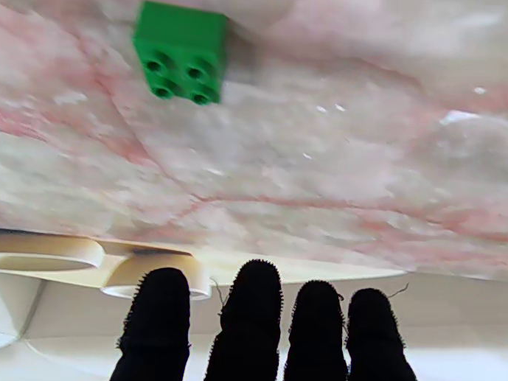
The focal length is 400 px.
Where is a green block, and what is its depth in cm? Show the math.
Pixel: (181, 32)
Edges: (134, 46), (225, 62)
Apparent size = √((225 − 134)² + (62 − 46)²) = 92 px
True size ≈ 3.6 cm
Distance = focal length × true size ÷ apparent size = 400 × 3.6 ÷ 92 = 15.7 cm
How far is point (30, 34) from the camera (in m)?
0.18
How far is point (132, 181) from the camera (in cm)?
32.6
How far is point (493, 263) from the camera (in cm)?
42.6
